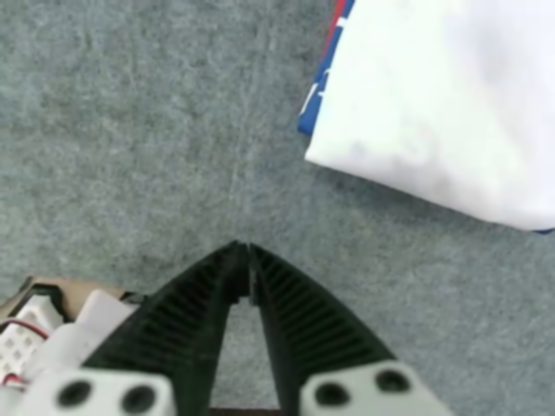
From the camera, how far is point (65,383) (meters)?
0.073 m
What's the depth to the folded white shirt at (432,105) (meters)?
0.203 m
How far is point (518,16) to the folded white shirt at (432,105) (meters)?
0.059 m
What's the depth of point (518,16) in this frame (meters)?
0.195 m
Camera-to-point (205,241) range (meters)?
0.258 m
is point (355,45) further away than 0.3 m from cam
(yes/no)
no
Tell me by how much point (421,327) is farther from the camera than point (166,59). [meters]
0.080 m
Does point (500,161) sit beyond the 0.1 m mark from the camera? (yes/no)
yes
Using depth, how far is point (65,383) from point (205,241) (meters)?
0.185 m
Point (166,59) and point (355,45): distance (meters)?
0.106 m
